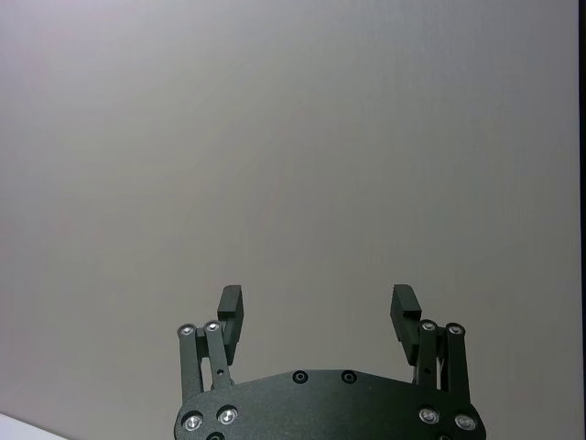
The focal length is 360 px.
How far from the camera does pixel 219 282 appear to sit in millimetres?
391

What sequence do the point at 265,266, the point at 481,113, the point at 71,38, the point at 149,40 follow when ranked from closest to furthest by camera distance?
the point at 481,113
the point at 265,266
the point at 149,40
the point at 71,38

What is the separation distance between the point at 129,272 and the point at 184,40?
279 mm

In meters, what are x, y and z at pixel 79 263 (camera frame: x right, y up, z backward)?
(-0.292, -0.059, -0.483)

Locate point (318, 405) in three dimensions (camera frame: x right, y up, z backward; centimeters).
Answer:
(0.7, -5.9, -11.3)

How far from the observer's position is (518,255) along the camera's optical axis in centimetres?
27.1

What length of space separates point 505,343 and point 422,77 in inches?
8.69

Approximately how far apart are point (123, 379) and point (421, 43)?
1.684 feet

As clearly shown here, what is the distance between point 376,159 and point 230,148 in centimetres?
15.1

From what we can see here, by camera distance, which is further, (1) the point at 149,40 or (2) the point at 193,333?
(1) the point at 149,40

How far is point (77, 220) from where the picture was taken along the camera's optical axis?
0.476m

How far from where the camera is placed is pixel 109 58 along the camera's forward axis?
425 millimetres

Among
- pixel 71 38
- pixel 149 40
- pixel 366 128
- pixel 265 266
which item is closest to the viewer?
pixel 366 128

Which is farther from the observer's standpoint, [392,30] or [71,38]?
[71,38]

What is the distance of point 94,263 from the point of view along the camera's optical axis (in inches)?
18.51

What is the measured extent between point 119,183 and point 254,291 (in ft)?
0.718

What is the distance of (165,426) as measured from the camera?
445 millimetres

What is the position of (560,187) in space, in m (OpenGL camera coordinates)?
(0.191, 0.023, -0.255)

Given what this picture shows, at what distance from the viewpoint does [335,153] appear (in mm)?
324

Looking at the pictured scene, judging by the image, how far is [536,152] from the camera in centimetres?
26.0

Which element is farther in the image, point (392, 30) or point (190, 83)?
point (190, 83)

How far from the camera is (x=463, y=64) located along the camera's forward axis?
10.86 inches

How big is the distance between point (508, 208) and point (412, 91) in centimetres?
11.9
